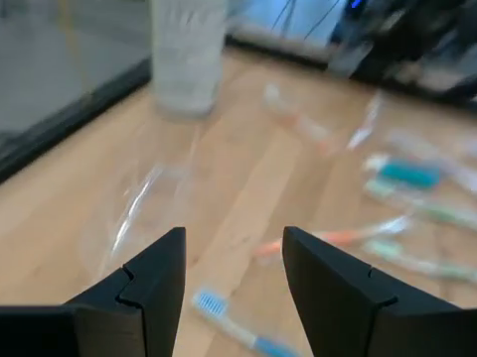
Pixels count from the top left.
Hauling the white cap seen at (376,162) over to the blue toothbrush seen at (211,303), which side of the white cap seen at (376,162) is the leading side, left or right?
left

When passing the blue toothbrush seen at (211,303) over to the white cap seen at (376,162), does the object travel leftward in the photo?
no

If paint floods the photo upward from the bottom, does the blue toothbrush seen at (211,303) stay clear of it longer than the white cap seen at (376,162)?
no

